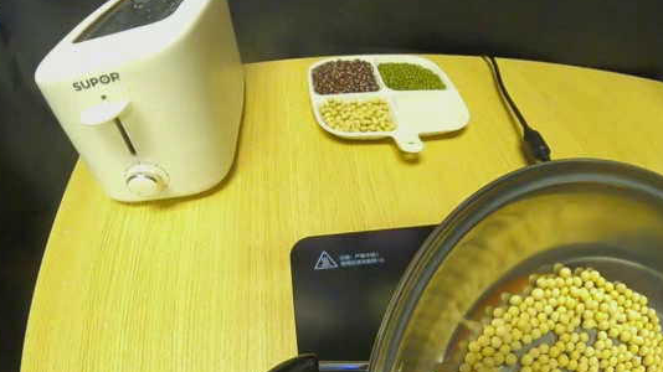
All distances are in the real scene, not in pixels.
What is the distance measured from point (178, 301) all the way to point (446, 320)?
0.606 feet

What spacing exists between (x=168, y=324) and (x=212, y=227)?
9.3cm

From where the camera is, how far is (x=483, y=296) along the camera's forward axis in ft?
0.629

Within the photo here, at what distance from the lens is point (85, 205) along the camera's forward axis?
0.319 meters

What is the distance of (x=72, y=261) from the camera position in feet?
0.912

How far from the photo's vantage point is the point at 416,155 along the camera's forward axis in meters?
0.354

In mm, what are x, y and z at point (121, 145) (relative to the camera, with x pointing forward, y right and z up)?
(254, -148, 38)

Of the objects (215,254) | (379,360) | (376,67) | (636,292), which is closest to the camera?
(379,360)

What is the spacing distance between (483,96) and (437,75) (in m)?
0.059

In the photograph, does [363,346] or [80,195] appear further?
[80,195]

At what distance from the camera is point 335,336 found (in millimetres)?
205

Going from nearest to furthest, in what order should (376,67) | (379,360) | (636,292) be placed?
(379,360)
(636,292)
(376,67)

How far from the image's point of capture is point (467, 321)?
0.612 ft

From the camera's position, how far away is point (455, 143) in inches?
14.43

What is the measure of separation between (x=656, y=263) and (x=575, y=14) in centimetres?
41.6

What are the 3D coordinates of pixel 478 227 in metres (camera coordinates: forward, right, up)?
(0.163, 0.064, -0.019)

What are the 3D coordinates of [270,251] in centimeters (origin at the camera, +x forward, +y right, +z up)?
(28.5, -4.5, -5.4)

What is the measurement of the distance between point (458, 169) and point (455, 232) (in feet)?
0.671

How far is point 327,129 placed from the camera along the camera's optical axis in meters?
0.357

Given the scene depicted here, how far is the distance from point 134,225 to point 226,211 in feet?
0.267

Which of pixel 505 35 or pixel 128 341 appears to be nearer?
pixel 128 341

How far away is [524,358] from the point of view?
0.179 metres
